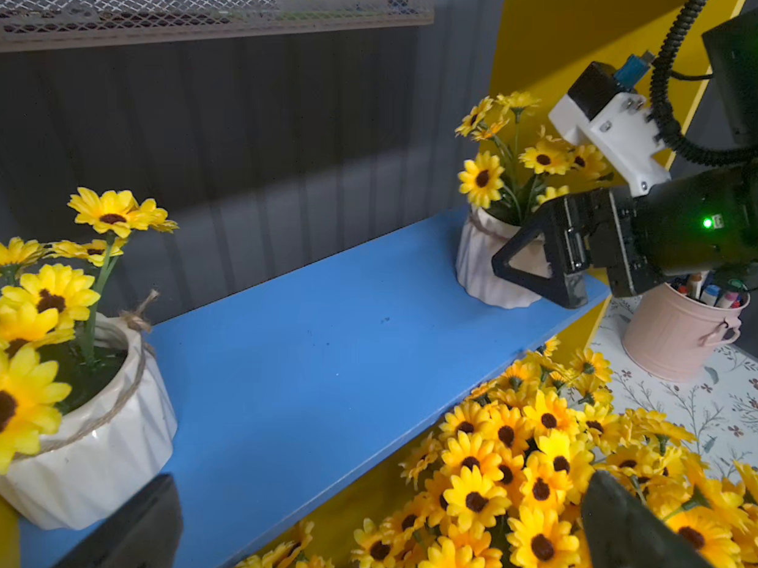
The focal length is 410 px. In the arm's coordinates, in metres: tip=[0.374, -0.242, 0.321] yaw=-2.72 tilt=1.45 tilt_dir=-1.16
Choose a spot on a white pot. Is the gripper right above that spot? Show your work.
White pot: at (107, 450)
Going straight down, the gripper lands: below the picture
Gap right in the picture ≈ -0.140 m
Gap up in the picture ≈ 0.078 m
Picture right, in the arm's axes = (cos(yaw), sin(yaw)) = (cos(-2.72), sin(-2.72)) = (-0.912, -0.409)
Picture up, in the arm's axes = (-sin(yaw), cos(yaw)) = (0.409, -0.912)
Move = gap right × picture right + gap up × picture up = -0.140 × (-0.912, -0.409) + 0.078 × (0.409, -0.912) = (0.160, -0.014) m
New position = tip + move = (0.374, -0.242) + (0.160, -0.014) = (0.534, -0.256) m
Distance to move = √(0.160² + (-0.014)²) = 0.161 m
Lined up (within 0.02 m)? 0.161 ≥ 0.02, so no
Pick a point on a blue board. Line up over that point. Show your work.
Blue board: at (320, 365)
Going straight down, the gripper lands: below the picture
Gap right in the picture ≈ -0.041 m
Gap up in the picture ≈ 0.180 m
Picture right, in the arm's axes = (cos(yaw), sin(yaw)) = (cos(-2.72), sin(-2.72)) = (-0.912, -0.409)
Picture up, in the arm's axes = (-sin(yaw), cos(yaw)) = (0.409, -0.912)
Move = gap right × picture right + gap up × picture up = -0.041 × (-0.912, -0.409) + 0.180 × (0.409, -0.912) = (0.111, -0.147) m
New position = tip + move = (0.374, -0.242) + (0.111, -0.147) = (0.485, -0.389) m
Distance to move = √(0.111² + (-0.147)²) = 0.184 m
Lined up before moving (within 0.02 m)? 0.184 ≥ 0.02, so no
